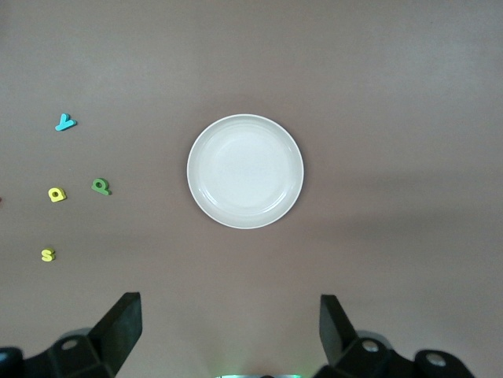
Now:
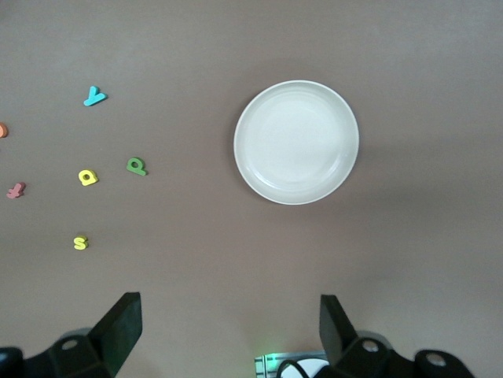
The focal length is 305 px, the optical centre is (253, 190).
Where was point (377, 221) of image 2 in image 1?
[328, 249]
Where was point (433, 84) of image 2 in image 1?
[376, 121]
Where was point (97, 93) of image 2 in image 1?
[67, 119]
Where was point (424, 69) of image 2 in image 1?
[367, 107]
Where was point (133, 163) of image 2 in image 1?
[97, 183]
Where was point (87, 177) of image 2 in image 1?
[56, 194]
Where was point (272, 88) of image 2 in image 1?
[221, 120]
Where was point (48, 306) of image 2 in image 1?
[15, 314]
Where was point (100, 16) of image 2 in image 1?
[72, 53]
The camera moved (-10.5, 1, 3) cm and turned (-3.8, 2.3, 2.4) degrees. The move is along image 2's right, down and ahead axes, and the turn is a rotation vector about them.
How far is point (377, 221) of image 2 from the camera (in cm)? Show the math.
Match in image 1: (328, 249)
Lens distortion: small
With the camera's turn undone = (328, 249) rotated by (3.8, -2.3, -2.4) degrees = (316, 225)
Disparity in x = 316 - 377 = -61 px
Pixels from centre = 316 - 253 = 63 px
Depth = (focal length * move right - pixels from centre * move ahead) / disparity = (305 * (-10.5) - 63 * 3) / (-61) = (-3202.5 - 189) / (-61) = -3391.5 / (-61) = 55.6 cm
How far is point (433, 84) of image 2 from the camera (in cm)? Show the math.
Match in image 1: (376, 121)
Lens distortion: small
With the camera's turn undone = (376, 121) rotated by (3.8, -2.3, -2.4) degrees = (361, 96)
Disparity in x = 361 - 433 = -72 px
Pixels from centre = 361 - 253 = 108 px
Depth = (focal length * move right - pixels from centre * move ahead) / disparity = (305 * (-10.5) - 108 * 3) / (-72) = (-3202.5 - 324) / (-72) = -3526.5 / (-72) = 49.0 cm
